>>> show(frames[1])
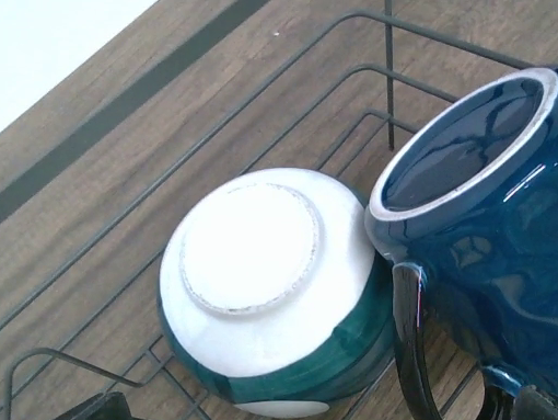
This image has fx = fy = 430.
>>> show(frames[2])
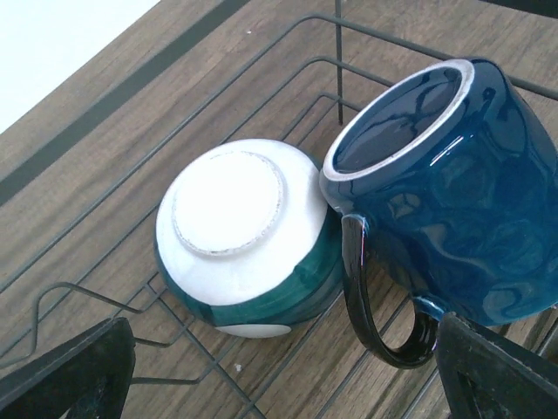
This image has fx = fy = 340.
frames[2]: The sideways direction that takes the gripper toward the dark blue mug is right.
